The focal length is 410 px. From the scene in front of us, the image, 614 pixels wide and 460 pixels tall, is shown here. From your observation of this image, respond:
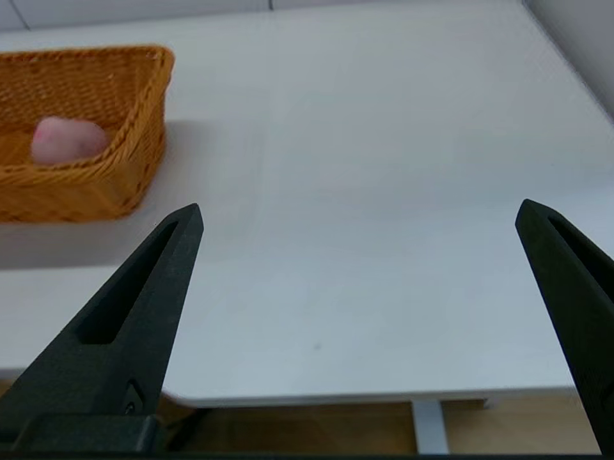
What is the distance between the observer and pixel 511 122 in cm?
40.3

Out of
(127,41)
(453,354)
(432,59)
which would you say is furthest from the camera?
(127,41)

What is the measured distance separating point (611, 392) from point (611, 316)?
0.049 feet

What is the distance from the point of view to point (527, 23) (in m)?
0.529

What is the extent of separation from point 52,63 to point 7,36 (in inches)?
13.62

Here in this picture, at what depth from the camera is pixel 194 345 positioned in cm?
28.4

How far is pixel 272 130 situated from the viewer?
42.8cm

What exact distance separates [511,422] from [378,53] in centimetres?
74.8

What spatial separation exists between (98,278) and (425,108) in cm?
34.8

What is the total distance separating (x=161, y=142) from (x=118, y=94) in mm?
69

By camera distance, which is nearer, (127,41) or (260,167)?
(260,167)

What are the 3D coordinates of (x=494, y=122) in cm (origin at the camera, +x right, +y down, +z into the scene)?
(18.7, -10.7, 40.5)

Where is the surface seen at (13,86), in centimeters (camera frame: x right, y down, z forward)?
(-29.4, -14.4, 42.1)

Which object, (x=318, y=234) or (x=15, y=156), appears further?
(x=15, y=156)

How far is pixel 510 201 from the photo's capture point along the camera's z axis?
339 millimetres

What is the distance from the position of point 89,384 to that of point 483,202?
1.087 feet

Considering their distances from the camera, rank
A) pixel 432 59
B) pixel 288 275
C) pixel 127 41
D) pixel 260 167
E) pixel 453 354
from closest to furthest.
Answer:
1. pixel 453 354
2. pixel 288 275
3. pixel 260 167
4. pixel 432 59
5. pixel 127 41

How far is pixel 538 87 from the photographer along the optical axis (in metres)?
0.438

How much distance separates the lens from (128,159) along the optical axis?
33.0cm

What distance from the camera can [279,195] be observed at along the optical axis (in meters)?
0.366

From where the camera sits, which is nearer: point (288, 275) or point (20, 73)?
point (288, 275)

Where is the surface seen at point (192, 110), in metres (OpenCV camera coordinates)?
(-0.128, -0.134, 0.464)

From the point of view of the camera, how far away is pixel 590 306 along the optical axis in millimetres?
86
